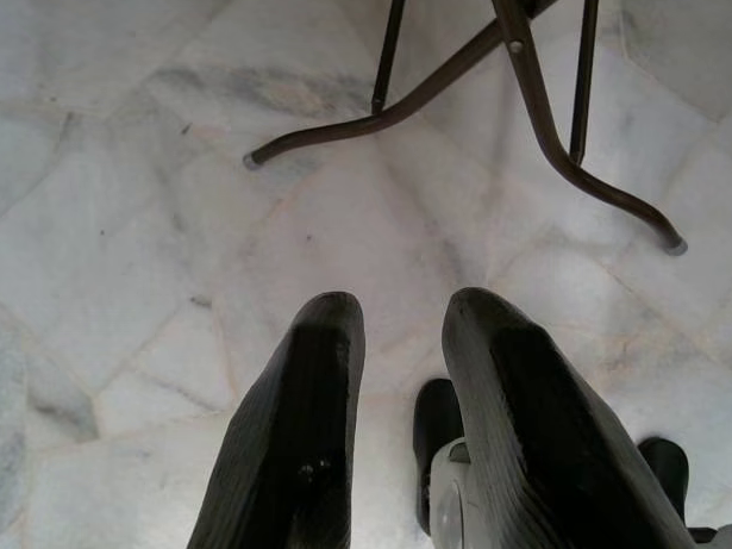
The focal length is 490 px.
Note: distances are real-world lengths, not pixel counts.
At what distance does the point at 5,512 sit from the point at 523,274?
804 millimetres

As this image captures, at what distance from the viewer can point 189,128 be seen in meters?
0.787

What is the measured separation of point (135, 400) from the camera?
68.6 centimetres

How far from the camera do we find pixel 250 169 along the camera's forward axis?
75.8cm

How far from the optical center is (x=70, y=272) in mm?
737

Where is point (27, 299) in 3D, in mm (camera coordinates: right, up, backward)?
(-520, -38, -729)

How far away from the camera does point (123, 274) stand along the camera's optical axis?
0.730 meters

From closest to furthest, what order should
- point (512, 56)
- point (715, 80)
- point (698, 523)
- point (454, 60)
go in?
point (512, 56) < point (454, 60) < point (698, 523) < point (715, 80)

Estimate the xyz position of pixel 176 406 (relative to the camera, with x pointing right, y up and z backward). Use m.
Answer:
(-0.271, -0.189, -0.682)

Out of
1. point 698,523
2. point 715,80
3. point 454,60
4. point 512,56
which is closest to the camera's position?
point 512,56

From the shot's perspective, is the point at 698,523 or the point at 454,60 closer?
the point at 454,60

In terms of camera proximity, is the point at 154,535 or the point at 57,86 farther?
the point at 57,86

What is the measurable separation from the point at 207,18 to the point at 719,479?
1075 mm

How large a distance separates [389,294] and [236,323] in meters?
0.230

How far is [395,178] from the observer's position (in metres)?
0.743

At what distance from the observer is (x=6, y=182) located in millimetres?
795

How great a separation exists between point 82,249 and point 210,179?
227mm

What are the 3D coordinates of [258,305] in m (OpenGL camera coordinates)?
(-0.159, -0.046, -0.709)

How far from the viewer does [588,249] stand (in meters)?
0.703

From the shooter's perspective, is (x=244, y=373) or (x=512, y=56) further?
(x=244, y=373)

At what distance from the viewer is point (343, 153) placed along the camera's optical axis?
2.483 feet

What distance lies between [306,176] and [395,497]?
0.484m

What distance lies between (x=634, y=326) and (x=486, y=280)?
219mm
